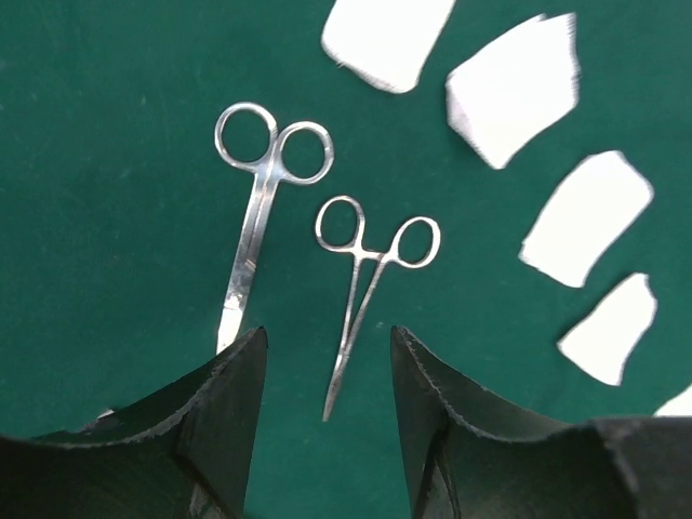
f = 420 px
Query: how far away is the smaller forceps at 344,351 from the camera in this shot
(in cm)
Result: 22.8 cm.
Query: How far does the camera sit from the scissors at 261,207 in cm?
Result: 19.6 cm.
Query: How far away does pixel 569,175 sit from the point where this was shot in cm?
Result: 22.9 cm.
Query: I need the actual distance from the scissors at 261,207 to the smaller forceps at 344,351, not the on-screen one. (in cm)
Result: 8.9 cm.
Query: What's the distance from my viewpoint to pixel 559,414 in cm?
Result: 27.8 cm.
